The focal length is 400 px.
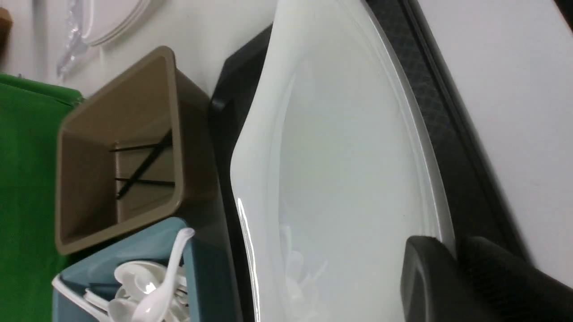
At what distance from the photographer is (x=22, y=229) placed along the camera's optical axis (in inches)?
23.77

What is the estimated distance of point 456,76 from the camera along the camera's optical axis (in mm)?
385

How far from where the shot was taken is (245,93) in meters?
0.56

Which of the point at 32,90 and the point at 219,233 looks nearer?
the point at 219,233

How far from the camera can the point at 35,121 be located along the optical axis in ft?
2.25

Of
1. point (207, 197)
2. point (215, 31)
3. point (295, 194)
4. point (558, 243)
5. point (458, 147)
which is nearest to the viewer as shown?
point (295, 194)

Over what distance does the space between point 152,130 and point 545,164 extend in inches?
21.92

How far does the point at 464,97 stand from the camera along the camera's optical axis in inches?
14.87

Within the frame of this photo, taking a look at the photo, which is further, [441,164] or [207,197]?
[207,197]

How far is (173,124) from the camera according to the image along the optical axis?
50.2 centimetres

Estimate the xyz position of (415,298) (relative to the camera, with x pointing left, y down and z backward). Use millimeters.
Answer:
(-32, 33, -102)

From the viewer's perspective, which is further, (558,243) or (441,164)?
(441,164)

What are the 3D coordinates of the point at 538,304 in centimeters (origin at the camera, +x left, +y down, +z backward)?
(-5.2, 2.9, -8.5)

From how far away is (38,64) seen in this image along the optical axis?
103.9 cm

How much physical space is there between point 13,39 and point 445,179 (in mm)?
1316

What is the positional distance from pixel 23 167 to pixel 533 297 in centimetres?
72.6

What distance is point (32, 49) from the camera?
1.08m

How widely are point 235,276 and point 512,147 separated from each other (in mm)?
336

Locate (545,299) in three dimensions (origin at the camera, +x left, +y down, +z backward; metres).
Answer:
(-0.054, 0.028, -0.086)

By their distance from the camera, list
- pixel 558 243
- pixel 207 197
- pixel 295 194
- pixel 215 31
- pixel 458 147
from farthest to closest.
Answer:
pixel 215 31, pixel 207 197, pixel 458 147, pixel 558 243, pixel 295 194

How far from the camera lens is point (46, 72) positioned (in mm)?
998

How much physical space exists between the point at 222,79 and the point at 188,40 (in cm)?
15.7
